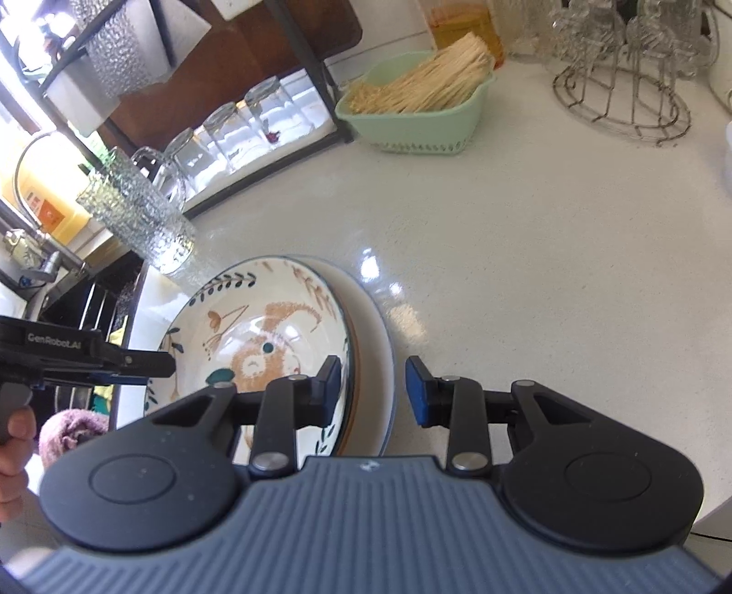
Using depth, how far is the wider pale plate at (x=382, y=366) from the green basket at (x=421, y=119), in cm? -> Best guess: 18.7 centimetres.
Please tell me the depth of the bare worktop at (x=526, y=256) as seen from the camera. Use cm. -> Maybe 21.6 centimetres.
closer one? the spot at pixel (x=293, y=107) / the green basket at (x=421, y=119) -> That's the green basket at (x=421, y=119).
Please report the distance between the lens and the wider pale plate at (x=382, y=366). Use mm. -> Estimated at 175 millimetres.
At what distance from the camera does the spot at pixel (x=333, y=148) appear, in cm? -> Somewhere near 36.6 centimetres.
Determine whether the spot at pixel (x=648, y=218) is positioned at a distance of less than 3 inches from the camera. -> nope
